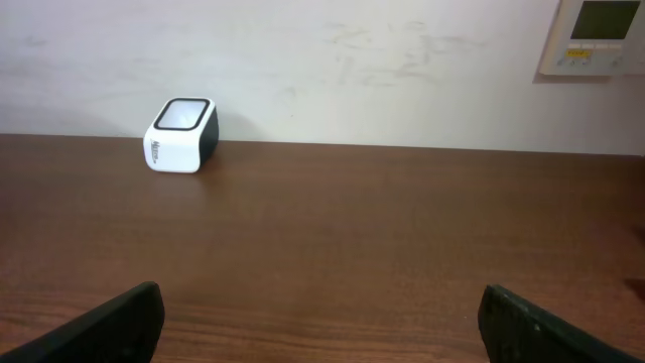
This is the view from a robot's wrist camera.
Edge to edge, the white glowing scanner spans 0.12 m.
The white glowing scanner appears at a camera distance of 0.50 m.
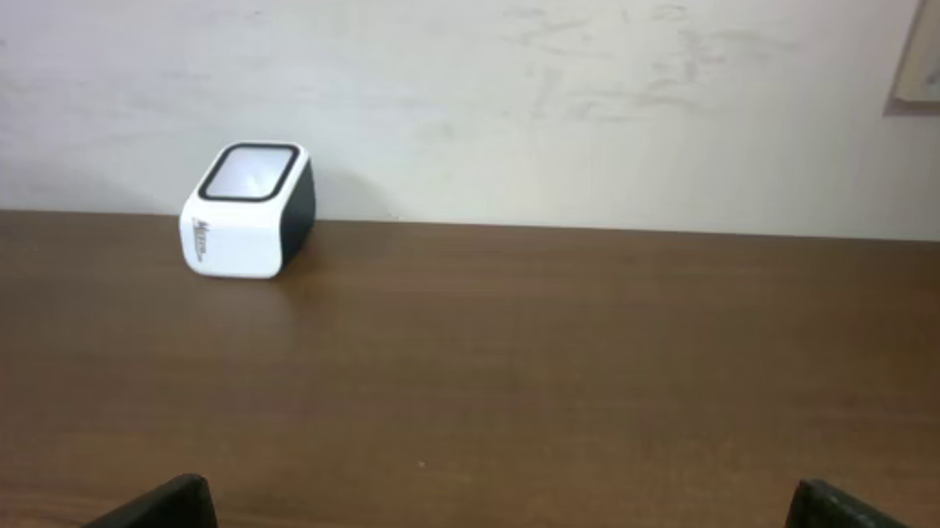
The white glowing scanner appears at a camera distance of 0.50 m.
